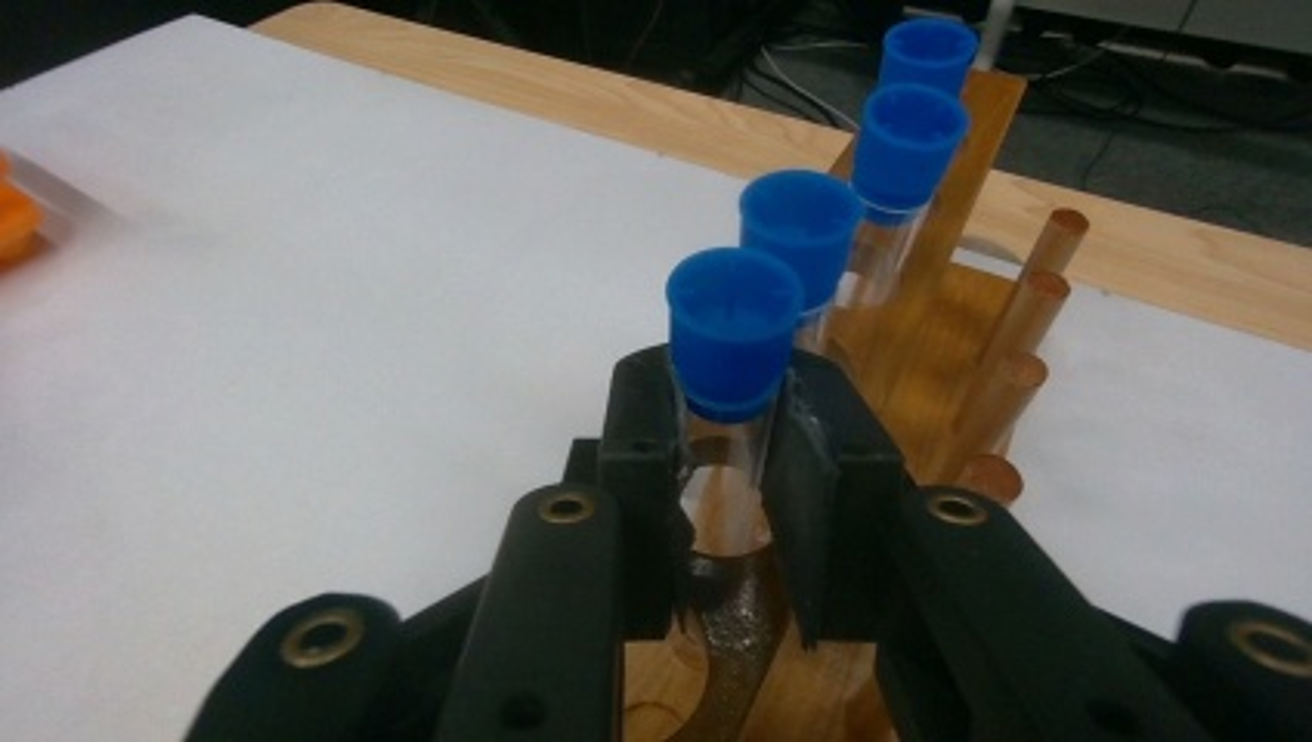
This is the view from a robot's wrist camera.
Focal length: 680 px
Query: How much length does the blue cap @ (731, 289) have? A rough figure will do.
Result: 2cm
Query: Estimate the camera's range to the blue cap @ (731, 289). A rough figure will do.
Result: 7cm
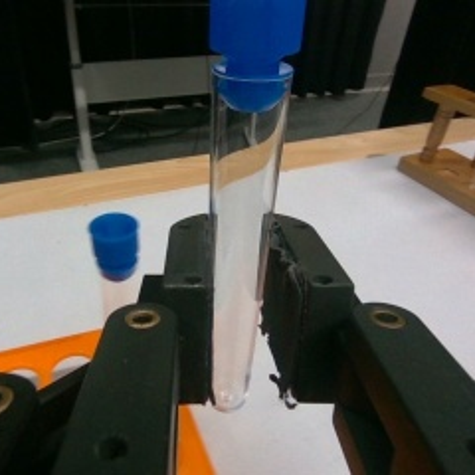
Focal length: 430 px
Query: Estimate the camera's range to the blue-capped tube @ (254, 24). A rough figure will do.
Result: 5cm
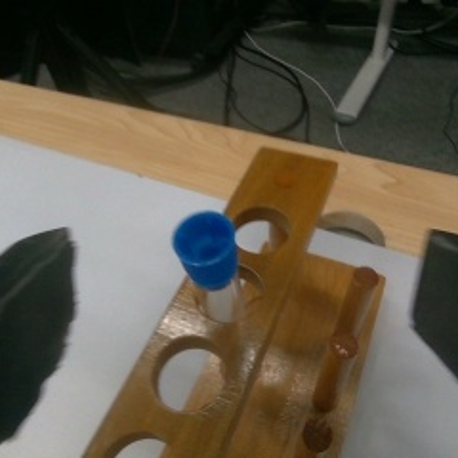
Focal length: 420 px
Query: Estimate the camera's range to the blue cap. A rough figure will do.
Result: 11cm
